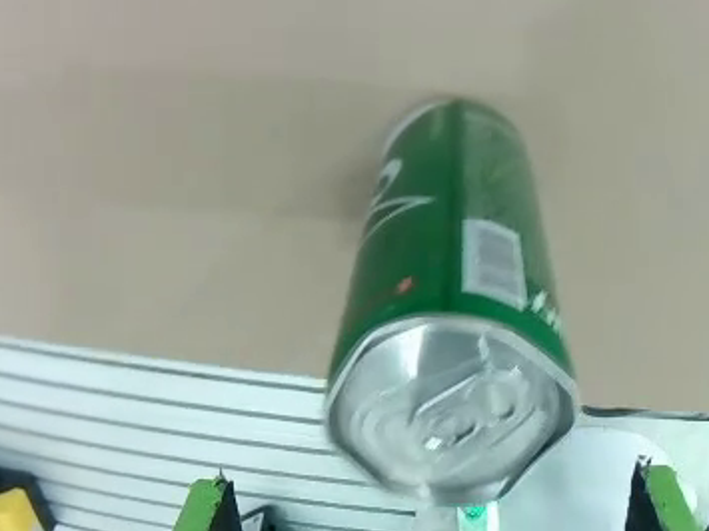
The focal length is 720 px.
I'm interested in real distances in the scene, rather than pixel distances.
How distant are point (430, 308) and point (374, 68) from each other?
129mm

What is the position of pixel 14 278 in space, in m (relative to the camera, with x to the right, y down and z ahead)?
(-0.152, 0.006, 0.302)

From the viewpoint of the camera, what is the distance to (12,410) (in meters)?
0.549

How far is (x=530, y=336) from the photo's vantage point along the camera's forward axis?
0.435ft

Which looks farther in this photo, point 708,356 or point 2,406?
point 2,406

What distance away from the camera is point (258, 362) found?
31.0 cm

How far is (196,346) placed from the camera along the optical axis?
309 millimetres

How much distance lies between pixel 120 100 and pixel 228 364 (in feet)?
0.398

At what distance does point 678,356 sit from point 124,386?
38.7cm

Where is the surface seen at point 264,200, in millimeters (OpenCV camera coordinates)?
(-34, -24, 269)

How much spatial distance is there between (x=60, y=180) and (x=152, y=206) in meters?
0.040

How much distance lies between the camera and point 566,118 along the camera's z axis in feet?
0.784

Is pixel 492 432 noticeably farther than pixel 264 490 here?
No

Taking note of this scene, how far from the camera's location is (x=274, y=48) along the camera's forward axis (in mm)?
239

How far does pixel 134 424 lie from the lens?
0.535m

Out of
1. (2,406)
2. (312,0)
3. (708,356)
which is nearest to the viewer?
(312,0)

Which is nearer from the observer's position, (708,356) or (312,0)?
(312,0)

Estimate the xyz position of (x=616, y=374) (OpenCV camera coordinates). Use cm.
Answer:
(11.0, 4.6, 29.2)

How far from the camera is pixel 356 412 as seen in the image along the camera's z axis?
0.463 ft

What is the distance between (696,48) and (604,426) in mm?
298

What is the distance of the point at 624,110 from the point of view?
9.25 inches

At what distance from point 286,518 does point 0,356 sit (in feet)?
0.858

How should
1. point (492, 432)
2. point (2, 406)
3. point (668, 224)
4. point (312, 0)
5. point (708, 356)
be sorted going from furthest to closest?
point (2, 406), point (708, 356), point (668, 224), point (312, 0), point (492, 432)
